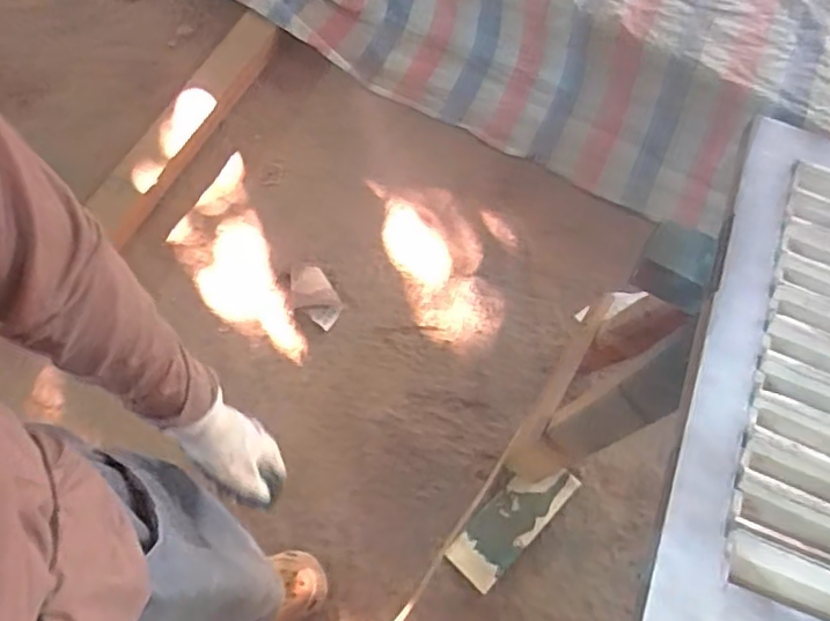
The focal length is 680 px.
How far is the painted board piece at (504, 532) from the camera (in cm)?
130.1
